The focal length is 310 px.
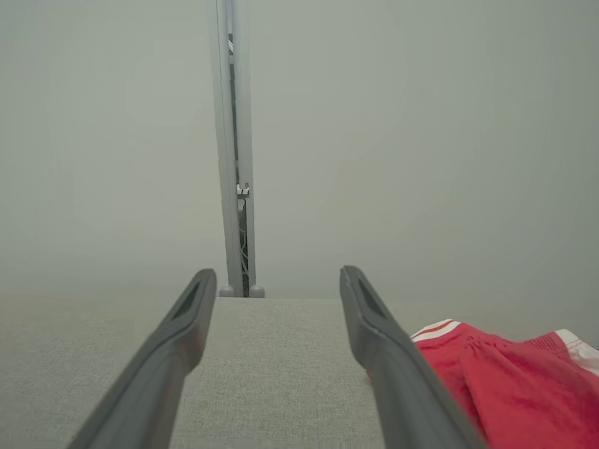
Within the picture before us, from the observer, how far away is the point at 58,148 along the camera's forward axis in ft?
1.85

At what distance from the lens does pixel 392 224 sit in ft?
2.23

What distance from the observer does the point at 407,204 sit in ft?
2.18

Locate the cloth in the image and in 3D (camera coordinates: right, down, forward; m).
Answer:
[530,393], at (0.166, 0.122, 0.229)

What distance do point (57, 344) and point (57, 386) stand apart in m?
0.09

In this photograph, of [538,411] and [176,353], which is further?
[538,411]

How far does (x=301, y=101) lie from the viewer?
0.60m

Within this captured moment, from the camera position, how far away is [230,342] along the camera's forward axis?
34.8cm

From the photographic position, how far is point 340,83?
59.2 cm

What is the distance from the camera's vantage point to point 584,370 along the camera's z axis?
0.23m

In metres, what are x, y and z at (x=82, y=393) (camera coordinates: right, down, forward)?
(-0.208, 0.163, 0.271)

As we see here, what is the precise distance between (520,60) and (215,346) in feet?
2.32

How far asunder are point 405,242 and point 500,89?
34.1 cm

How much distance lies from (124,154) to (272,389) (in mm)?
531

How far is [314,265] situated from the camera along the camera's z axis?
0.71m

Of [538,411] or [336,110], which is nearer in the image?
[538,411]

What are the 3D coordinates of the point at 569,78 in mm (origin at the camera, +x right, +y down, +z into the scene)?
(502, -272, 586)

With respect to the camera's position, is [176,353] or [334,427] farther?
[334,427]
